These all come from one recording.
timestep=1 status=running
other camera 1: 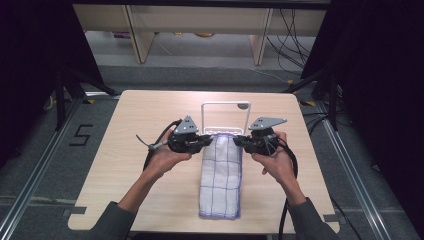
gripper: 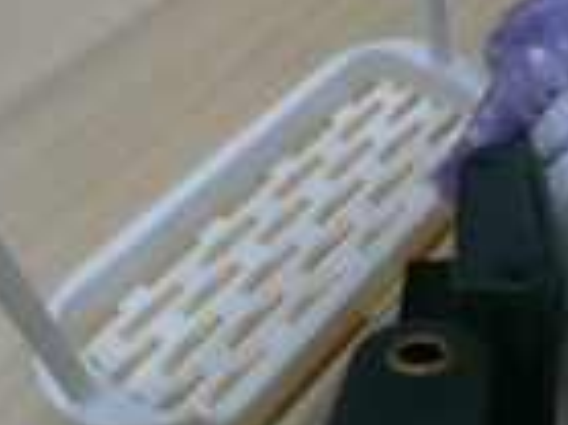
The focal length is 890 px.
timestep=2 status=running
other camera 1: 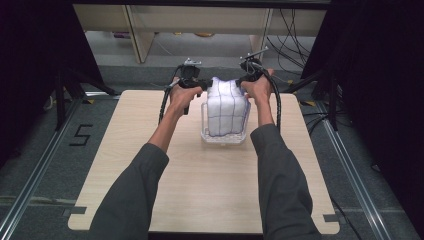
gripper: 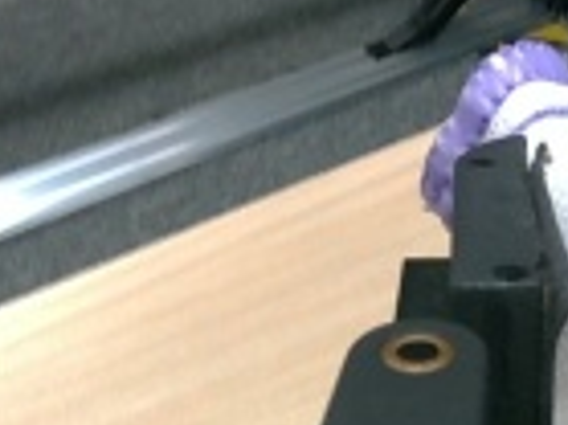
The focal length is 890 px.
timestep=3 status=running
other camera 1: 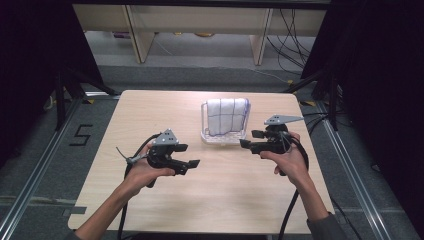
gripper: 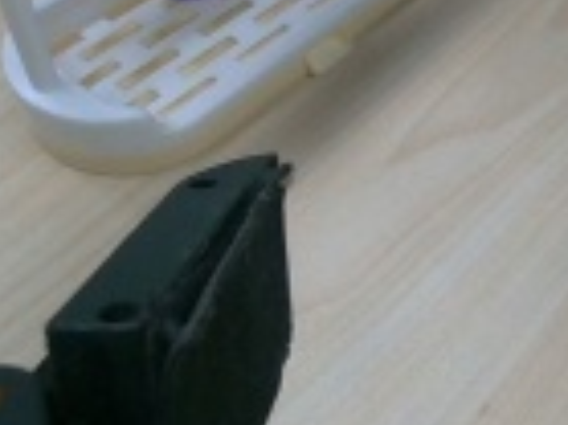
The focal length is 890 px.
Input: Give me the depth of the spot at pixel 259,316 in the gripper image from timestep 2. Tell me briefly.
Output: Close to 33.7 cm.
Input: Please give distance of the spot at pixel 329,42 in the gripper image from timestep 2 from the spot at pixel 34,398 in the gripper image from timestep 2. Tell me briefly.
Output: approx 113.1 cm
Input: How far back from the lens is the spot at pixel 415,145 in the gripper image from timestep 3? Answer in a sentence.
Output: It's about 28.2 cm away.
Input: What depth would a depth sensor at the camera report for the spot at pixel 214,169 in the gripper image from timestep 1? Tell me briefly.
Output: About 29.5 cm.
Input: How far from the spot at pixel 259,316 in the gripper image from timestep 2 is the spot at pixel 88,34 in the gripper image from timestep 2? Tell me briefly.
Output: 113.8 cm
